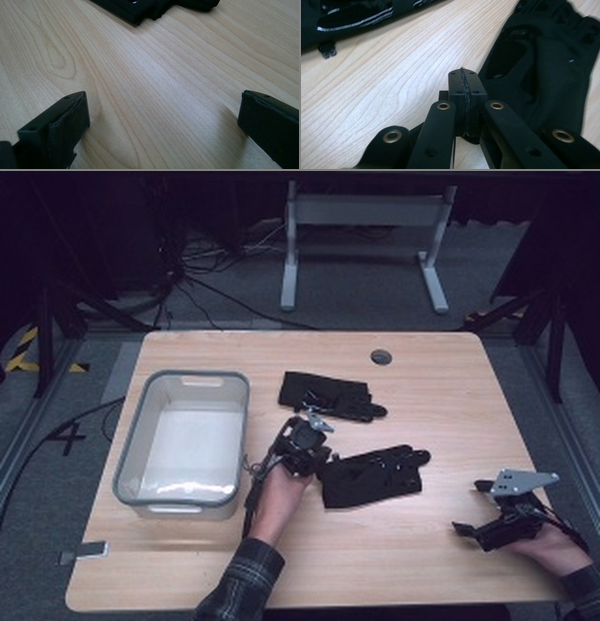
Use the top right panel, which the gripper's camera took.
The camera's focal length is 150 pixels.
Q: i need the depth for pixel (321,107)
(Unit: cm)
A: Around 12.5 centimetres.
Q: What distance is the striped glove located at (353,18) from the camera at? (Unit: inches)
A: Around 5.9 inches.
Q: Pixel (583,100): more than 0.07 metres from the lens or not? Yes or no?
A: Yes.
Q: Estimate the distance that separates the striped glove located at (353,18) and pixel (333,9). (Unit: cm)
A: Around 2.1 centimetres.
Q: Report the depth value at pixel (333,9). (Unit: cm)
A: Around 14.9 centimetres.
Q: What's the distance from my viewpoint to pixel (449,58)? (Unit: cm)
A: Around 15.1 centimetres.
